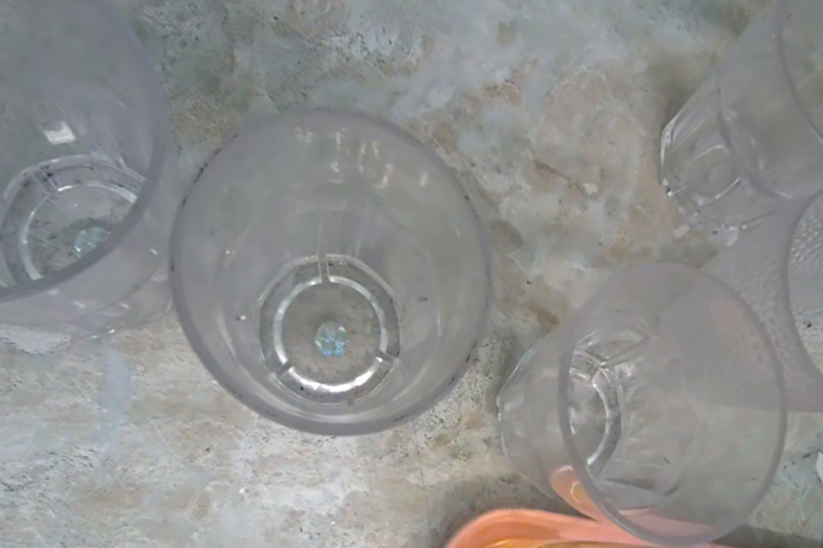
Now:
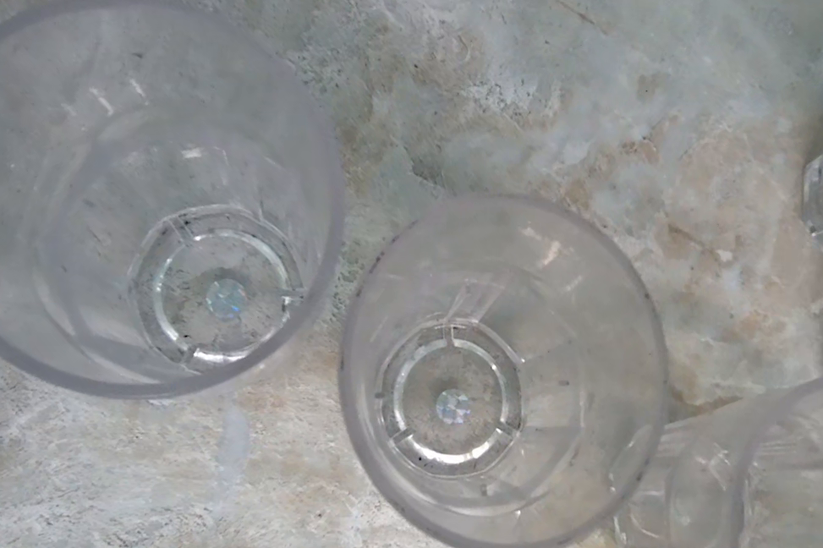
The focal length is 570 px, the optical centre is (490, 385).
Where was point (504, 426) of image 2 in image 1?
[384, 355]
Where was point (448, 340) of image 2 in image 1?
[324, 276]
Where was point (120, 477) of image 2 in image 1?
[0, 425]
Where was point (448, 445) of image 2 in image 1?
[331, 376]
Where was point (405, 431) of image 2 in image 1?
[286, 364]
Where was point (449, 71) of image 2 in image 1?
[310, 22]
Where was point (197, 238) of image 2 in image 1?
[61, 190]
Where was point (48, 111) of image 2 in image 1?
out of view
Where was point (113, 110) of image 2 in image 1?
out of view
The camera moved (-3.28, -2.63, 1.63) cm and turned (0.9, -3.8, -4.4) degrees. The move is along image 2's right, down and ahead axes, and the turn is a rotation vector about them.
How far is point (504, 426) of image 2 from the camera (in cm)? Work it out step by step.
Same point in image 1: (384, 355)
Lens distortion: small
Without the rotation = (384, 355) rotated by (-0.9, 3.8, 4.4) degrees = (425, 358)
Disparity in x = 425 − 504 = -79 px
Pixels from centre = 425 − 490 = -65 px
Depth = (focal length × move right − pixels from centre × move ahead) ÷ disparity = (570 × (-3.28) − (-65) × 1.63) ÷ (-79) = (-1869.6 − (-105.95)) ÷ (-79) = -1763.65 ÷ (-79) = 22.3 cm
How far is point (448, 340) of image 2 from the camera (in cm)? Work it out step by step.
Same point in image 1: (324, 276)
Lens distortion: small
Without the rotation = (324, 276) rotated by (-0.9, 3.8, 4.4) degrees = (373, 276)
Disparity in x = 373 − 448 = -75 px
Pixels from centre = 373 − 490 = -117 px
Depth = (focal length × move right − pixels from centre × move ahead) ÷ disparity = (570 × (-3.28) − (-117) × 1.63) ÷ (-75) = (-1869.6 − (-190.71)) ÷ (-75) = -1678.89 ÷ (-75) = 22.4 cm
